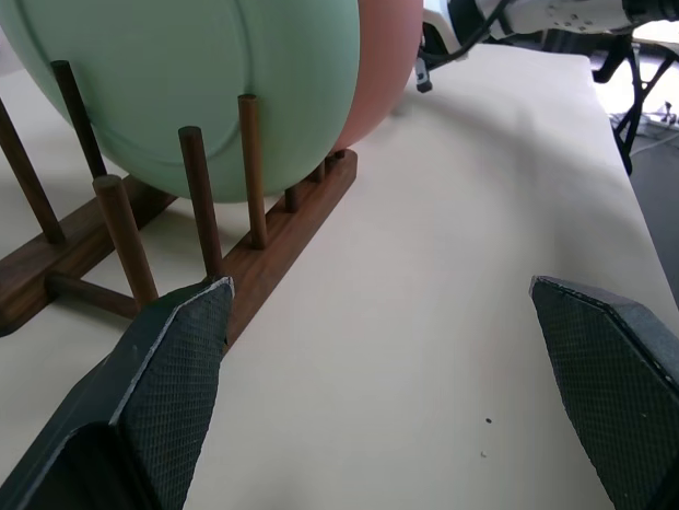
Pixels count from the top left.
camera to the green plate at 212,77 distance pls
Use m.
0.185 metres.
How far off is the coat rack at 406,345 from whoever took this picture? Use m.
I can't spot any coat rack.
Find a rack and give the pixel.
287,229
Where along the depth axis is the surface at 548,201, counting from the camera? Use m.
0.320 metres.
